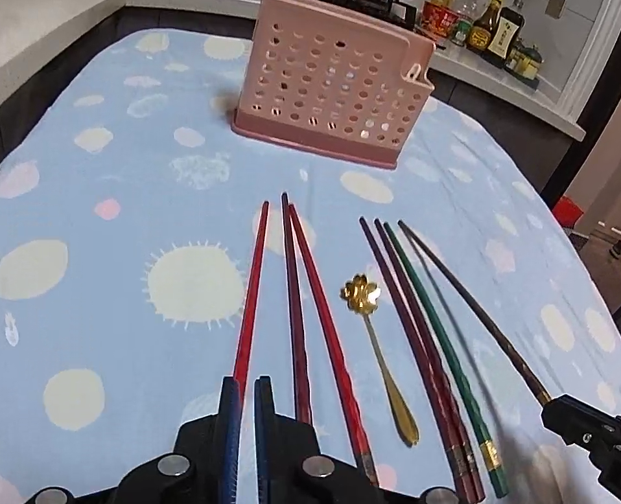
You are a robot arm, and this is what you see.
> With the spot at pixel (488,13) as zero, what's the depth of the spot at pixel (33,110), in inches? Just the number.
-28.9
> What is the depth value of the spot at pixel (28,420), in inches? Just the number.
5.6
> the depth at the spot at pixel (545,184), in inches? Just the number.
46.0
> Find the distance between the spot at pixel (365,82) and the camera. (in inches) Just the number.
14.0
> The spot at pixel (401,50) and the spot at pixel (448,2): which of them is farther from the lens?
spot at pixel (448,2)
